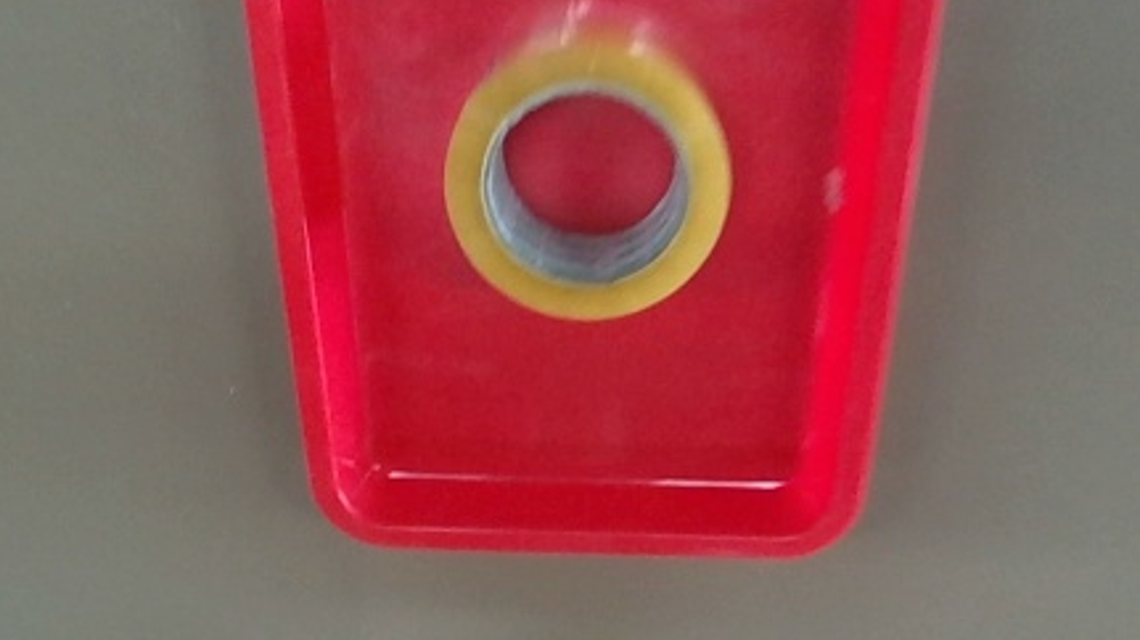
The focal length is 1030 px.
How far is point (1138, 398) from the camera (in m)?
0.485
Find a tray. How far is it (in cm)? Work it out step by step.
Pixel: (337, 186)
Endpoints: (265, 171), (919, 171)
Size in pixels = 919 - 265 = 654 px
Actual size ≈ 27.0 cm
Depth = focal length · actual size / size in pixels = 1030 · 27.0 / 654 = 42.5 cm
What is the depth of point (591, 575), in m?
0.548
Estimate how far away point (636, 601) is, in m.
0.555
